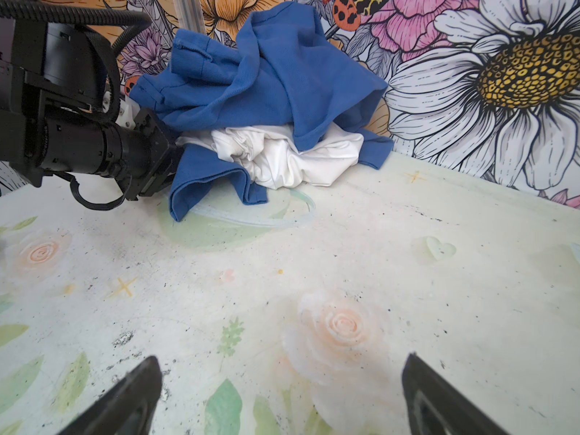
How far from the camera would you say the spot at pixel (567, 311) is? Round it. Roughly 25 cm.
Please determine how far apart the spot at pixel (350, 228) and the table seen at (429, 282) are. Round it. Roughly 10 cm.
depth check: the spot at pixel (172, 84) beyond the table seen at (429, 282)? Yes.
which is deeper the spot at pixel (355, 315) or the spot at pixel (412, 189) The spot at pixel (412, 189).
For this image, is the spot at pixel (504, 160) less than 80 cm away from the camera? Yes.
